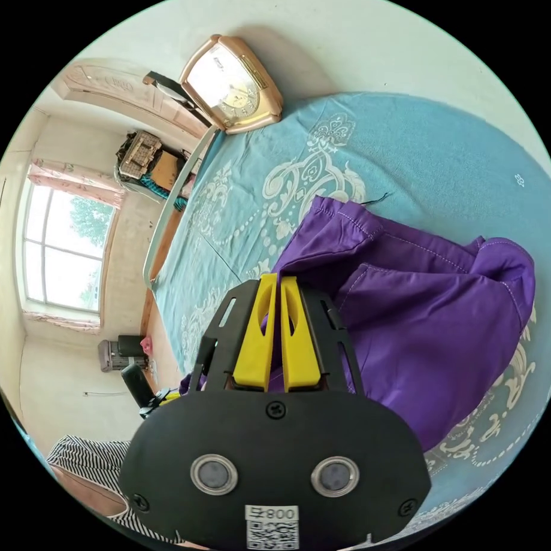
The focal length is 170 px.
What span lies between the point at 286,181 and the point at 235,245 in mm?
202

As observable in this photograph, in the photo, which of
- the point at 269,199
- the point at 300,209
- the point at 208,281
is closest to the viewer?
the point at 300,209

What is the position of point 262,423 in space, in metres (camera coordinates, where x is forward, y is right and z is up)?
(0.039, -0.004, -0.045)

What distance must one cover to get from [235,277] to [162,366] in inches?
134.33

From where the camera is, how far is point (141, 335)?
125.44 inches

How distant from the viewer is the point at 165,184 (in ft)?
5.728

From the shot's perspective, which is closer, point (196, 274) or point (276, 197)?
point (276, 197)

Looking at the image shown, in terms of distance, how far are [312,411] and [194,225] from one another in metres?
0.711

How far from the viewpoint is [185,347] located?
1.663 feet

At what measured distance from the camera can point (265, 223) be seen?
1.201 ft

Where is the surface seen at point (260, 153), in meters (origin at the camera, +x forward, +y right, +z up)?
(0.436, -0.046, 0.372)

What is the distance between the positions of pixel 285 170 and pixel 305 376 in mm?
417

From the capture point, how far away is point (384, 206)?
210 mm

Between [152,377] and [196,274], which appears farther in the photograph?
[152,377]

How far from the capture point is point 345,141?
0.263 metres

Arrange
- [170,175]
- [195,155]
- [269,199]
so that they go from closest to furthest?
[269,199], [195,155], [170,175]

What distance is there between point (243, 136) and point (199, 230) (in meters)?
0.424

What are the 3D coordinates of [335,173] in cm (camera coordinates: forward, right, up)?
(27.2, 11.2, 19.3)

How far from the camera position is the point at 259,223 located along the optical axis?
37.8 centimetres

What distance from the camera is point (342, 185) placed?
0.260 meters

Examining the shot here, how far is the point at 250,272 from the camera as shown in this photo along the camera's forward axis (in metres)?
0.367

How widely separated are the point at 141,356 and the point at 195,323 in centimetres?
414.9

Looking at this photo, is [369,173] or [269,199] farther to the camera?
[269,199]
